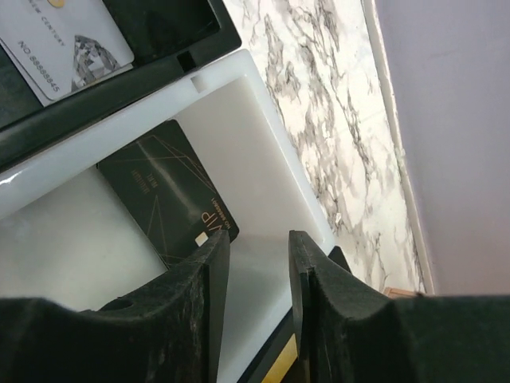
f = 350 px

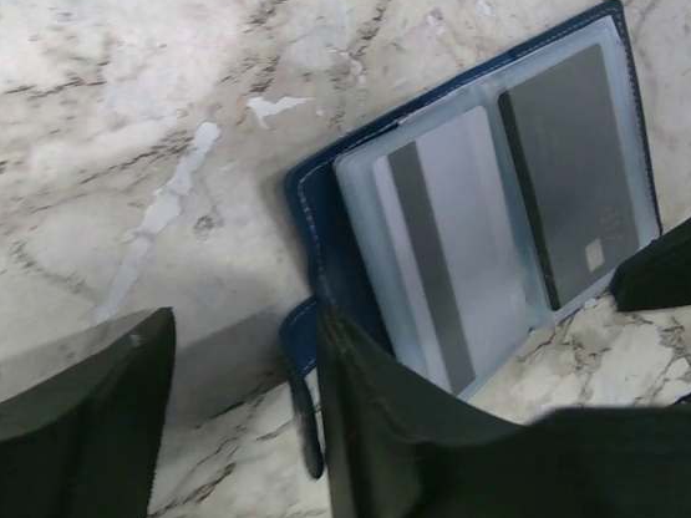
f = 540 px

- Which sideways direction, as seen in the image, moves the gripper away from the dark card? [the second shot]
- Left
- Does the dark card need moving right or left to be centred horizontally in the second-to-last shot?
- Right
